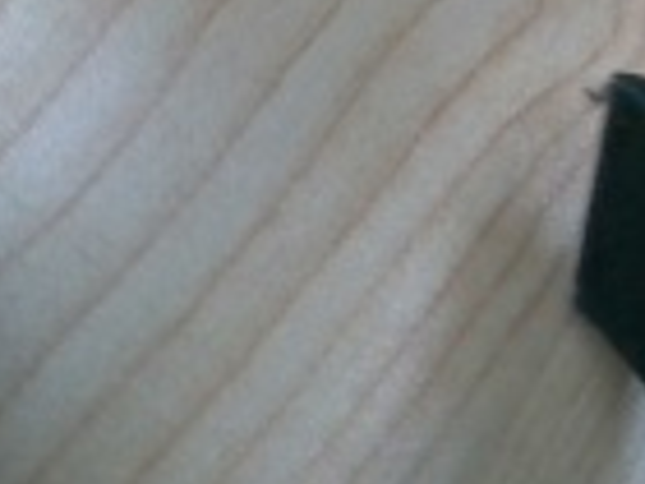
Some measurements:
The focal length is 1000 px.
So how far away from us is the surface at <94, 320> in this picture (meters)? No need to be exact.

0.11 meters

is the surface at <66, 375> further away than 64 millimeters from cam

yes

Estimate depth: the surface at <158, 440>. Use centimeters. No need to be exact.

10 centimeters

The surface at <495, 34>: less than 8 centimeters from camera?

no

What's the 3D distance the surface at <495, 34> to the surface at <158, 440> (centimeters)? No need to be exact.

6 centimeters

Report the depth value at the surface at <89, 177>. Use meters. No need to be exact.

0.11 meters

